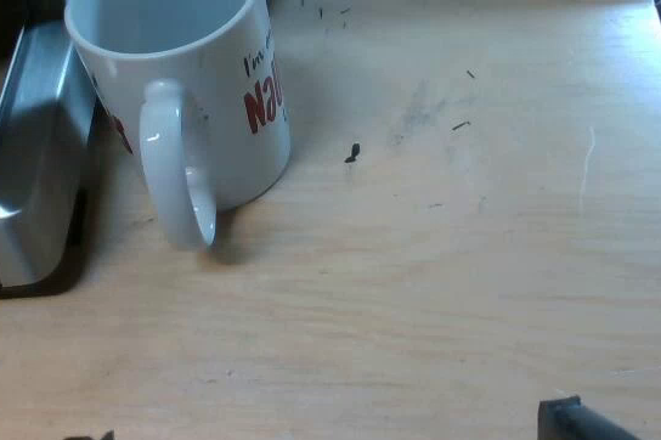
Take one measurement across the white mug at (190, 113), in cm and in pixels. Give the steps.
Actual size ≈ 7.5 cm
Edge pixels: (118, 128), (283, 95)
Apparent size = √((283 - 118)² + (128 - 95)²) = 168 px
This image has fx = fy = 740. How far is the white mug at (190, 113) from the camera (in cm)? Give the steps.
Depth = focal length · actual size / apparent size = 740 · 7.5 / 168 = 33.0 cm
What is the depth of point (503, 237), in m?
0.331
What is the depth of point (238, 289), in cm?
33.4
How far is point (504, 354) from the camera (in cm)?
30.1
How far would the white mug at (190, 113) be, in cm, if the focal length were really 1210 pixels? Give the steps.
Depth = focal length · actual size / apparent size = 1210 · 7.5 / 168 = 54.0 cm
